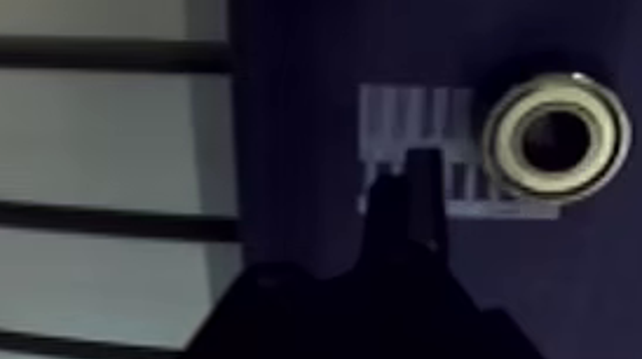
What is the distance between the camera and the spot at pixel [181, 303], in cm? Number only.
25.5
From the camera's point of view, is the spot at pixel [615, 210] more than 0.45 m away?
no
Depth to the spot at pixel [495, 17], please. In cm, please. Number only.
19.3
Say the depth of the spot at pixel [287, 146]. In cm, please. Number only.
20.9
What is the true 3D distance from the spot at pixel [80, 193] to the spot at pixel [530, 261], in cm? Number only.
12.0
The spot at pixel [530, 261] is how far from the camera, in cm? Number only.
22.9
